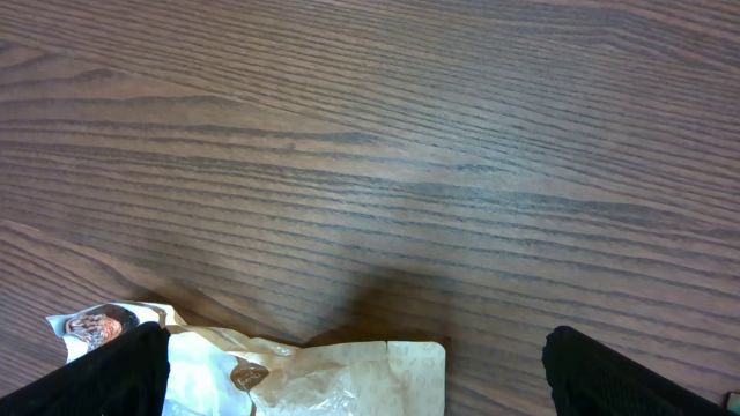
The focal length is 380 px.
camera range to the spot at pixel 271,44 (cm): 23.5
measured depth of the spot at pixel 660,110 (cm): 20.0
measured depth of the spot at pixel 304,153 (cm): 22.8
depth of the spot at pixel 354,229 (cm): 22.2
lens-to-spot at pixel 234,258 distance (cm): 23.2
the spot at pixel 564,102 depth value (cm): 20.8
